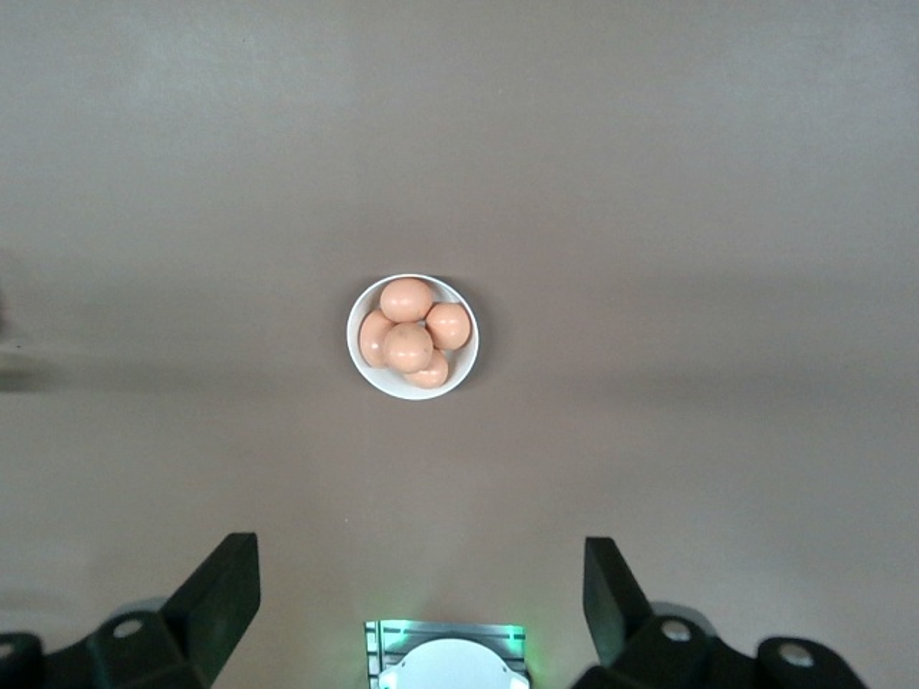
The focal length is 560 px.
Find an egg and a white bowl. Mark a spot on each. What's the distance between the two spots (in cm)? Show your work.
Egg: at (407, 300), depth ~ 48.1 cm
White bowl: at (461, 359), depth ~ 51.2 cm
Offset in the image plane ~ 7.0 cm
Depth offset = 51.2 - 48.1 = 3.1 cm
Total distance = sqrt(offset in the image plane**2 + depth offset**2) = sqrt(7.0**2 + 3.1**2) = 7.7 cm
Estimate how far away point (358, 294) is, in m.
0.535
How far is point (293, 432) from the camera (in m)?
0.589
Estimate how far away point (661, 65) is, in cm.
45.5
